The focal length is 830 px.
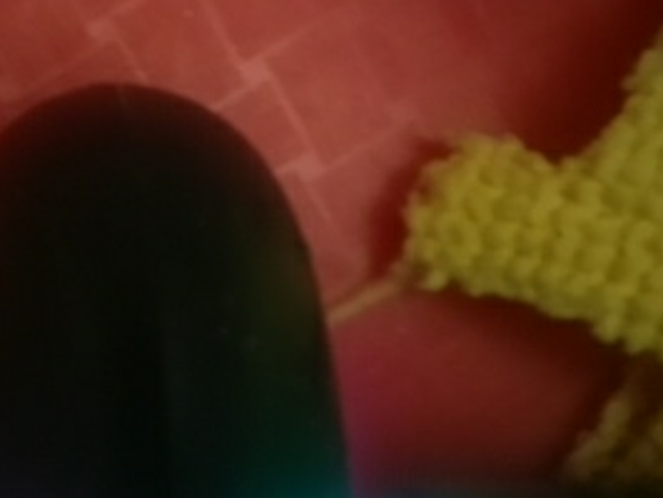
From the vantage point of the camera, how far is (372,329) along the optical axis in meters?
0.07

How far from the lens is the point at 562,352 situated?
79 millimetres

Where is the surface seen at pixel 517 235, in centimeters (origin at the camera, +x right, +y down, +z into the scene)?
(1.5, -0.1, 7.4)

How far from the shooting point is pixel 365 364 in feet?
0.24

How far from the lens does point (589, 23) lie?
3.06 inches

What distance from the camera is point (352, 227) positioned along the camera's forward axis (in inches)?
2.87

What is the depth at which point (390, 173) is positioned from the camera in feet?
0.24

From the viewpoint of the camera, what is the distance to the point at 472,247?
0.07m

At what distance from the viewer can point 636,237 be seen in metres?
0.07

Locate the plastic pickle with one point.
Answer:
(133,449)
